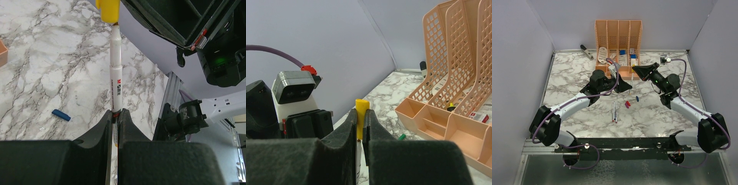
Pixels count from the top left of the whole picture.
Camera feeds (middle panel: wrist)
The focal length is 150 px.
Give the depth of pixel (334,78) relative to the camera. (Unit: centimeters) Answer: 76.8 centimeters
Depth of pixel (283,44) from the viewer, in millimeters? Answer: 631 millimeters
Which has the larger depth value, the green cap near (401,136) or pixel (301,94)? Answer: the green cap near (401,136)
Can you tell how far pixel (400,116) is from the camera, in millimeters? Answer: 481 millimeters
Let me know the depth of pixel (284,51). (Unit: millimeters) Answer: 637 millimeters
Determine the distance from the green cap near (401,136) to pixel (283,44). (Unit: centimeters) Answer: 59.8 centimeters
